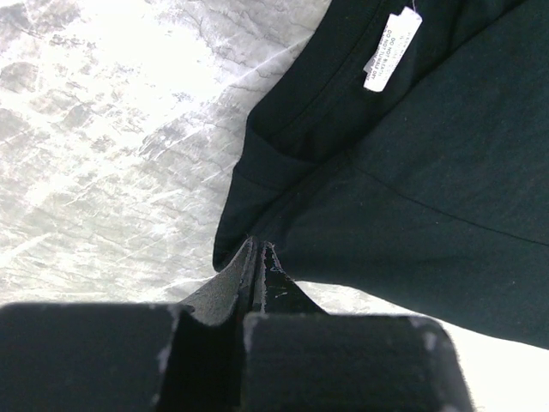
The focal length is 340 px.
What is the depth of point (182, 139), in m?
0.173
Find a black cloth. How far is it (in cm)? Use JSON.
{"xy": [403, 193], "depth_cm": 18.7}
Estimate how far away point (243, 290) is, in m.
0.089
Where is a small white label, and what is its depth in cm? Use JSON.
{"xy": [401, 29], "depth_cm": 13.5}
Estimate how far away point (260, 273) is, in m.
0.103
